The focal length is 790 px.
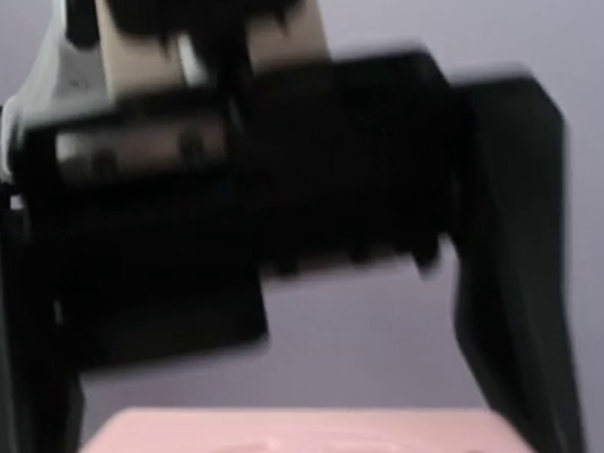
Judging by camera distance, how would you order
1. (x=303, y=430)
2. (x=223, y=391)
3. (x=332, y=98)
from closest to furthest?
1. (x=303, y=430)
2. (x=332, y=98)
3. (x=223, y=391)

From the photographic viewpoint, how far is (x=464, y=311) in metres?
0.186

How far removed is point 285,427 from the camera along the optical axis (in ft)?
0.331

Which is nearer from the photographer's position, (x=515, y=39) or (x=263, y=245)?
(x=263, y=245)

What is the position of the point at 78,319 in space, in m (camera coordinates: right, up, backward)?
(-0.054, -0.022, -0.186)

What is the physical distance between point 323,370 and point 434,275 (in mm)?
133

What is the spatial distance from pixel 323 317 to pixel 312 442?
61.3 centimetres

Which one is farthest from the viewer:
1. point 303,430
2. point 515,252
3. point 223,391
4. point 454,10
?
point 223,391

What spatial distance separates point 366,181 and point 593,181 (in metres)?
0.587

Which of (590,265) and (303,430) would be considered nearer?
(303,430)

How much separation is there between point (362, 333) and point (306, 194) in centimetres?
55.1

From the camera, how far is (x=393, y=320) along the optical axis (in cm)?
71.3

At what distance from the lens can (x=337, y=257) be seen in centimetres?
19.2

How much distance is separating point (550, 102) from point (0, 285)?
0.392ft

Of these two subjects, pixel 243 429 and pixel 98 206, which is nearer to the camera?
pixel 243 429

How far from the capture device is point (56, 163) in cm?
17.0

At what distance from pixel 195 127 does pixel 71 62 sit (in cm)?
18.4

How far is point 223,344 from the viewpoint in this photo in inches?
7.64

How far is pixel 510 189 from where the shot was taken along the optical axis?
0.510 feet

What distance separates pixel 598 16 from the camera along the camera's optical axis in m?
0.667

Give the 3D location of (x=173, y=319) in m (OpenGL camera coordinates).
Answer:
(-0.031, -0.022, -0.189)

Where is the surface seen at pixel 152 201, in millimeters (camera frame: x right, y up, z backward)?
(-34, 6, -177)

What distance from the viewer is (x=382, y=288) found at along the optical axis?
705 mm
